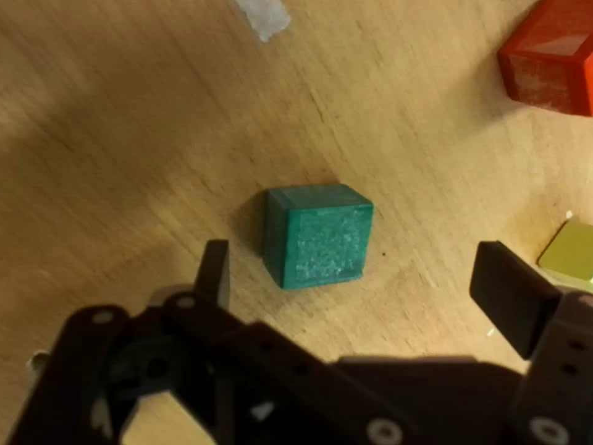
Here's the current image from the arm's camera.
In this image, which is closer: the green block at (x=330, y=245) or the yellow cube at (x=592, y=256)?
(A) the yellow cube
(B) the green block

(B)

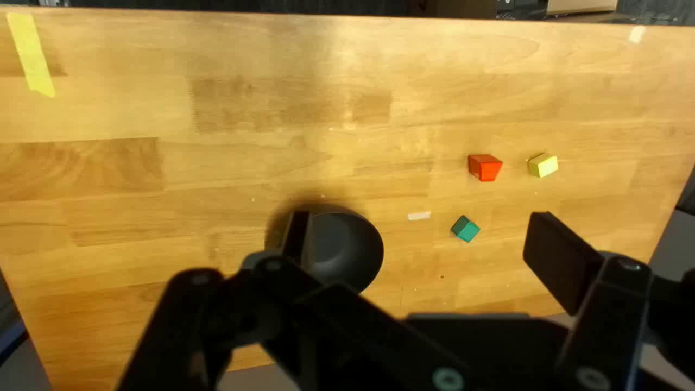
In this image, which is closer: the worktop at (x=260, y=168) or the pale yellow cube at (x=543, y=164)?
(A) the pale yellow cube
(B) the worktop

(B)

